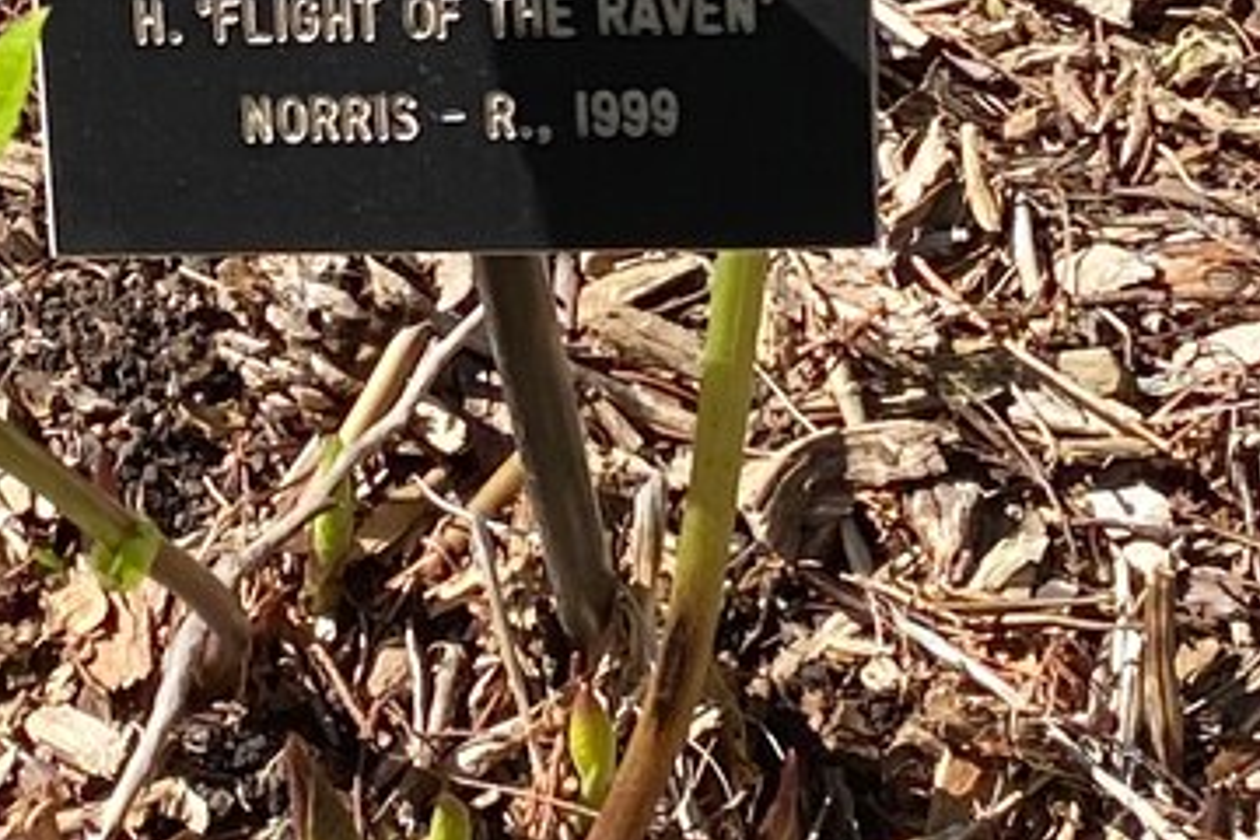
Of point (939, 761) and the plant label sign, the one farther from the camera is point (939, 761).
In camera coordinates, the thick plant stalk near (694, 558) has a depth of 23 inches.
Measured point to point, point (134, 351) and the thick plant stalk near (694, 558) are 5 inches apart.
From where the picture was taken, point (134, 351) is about 27 inches away.
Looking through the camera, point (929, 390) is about 27 inches away.
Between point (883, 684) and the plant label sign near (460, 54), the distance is 7 inches.
